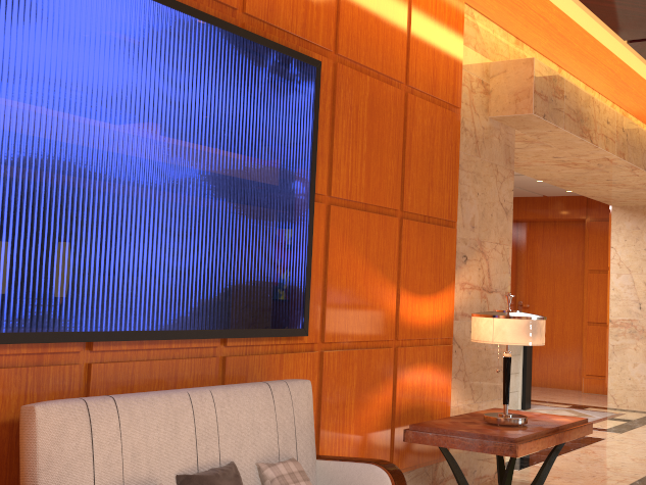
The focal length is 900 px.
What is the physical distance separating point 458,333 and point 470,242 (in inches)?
26.4

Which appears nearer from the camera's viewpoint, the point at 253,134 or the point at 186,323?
the point at 186,323

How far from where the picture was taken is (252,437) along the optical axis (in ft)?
13.0

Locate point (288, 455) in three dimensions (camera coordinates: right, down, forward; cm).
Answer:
(-16, 97, 414)

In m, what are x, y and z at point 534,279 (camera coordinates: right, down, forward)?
(3.46, 0.60, 14.67)

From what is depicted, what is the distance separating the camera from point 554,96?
273 inches

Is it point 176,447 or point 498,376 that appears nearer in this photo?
point 176,447

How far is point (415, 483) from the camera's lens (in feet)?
19.3

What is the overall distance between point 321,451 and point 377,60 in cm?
228

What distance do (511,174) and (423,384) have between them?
2.13 metres

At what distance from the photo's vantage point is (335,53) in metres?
5.04

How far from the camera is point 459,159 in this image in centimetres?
638

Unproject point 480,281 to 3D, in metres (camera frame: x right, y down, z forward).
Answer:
(1.17, 0.29, 6.66)

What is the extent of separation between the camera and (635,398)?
1197cm

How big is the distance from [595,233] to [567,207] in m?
0.60

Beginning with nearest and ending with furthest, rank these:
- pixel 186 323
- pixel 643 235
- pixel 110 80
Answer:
pixel 110 80 → pixel 186 323 → pixel 643 235

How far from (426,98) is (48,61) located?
3.06m

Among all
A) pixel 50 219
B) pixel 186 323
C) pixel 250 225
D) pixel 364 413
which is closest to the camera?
pixel 50 219

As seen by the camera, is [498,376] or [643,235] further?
[643,235]

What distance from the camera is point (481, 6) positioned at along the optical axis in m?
6.62

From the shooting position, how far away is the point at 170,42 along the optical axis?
3.89 meters

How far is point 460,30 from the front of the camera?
6280 mm

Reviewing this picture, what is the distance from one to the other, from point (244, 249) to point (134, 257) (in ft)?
2.27
